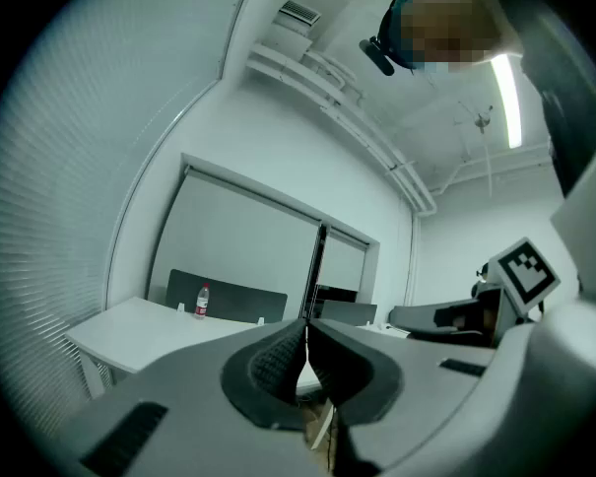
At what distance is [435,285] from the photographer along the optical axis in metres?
1.937

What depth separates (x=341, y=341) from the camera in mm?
68

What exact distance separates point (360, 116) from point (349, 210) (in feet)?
3.672

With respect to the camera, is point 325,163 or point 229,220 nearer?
point 229,220

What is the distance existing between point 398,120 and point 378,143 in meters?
0.696

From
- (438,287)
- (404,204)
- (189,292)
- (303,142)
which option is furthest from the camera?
(404,204)

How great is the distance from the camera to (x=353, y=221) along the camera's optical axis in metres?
1.593

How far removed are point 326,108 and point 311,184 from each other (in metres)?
0.924

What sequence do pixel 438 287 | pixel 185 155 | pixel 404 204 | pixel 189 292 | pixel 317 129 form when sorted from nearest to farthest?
pixel 189 292 → pixel 185 155 → pixel 317 129 → pixel 438 287 → pixel 404 204

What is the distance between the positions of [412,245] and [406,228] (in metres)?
0.389

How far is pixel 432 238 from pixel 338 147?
247.6 centimetres

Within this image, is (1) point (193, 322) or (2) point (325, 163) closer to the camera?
(1) point (193, 322)

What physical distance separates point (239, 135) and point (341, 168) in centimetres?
116.6

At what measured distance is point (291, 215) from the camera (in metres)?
1.404

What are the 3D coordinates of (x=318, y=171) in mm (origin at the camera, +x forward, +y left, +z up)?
(1457, -211, 695)

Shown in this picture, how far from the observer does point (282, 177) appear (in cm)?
124.1

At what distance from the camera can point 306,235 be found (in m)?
1.452

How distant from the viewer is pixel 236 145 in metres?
1.082

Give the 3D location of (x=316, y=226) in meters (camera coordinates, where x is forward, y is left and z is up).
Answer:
(1.526, -0.195, 0.129)

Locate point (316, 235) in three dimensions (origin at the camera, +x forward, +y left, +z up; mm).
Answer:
(1509, -193, 36)

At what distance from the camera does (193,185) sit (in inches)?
40.45

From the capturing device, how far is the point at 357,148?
189.3 centimetres

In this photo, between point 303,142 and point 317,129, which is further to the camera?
point 317,129
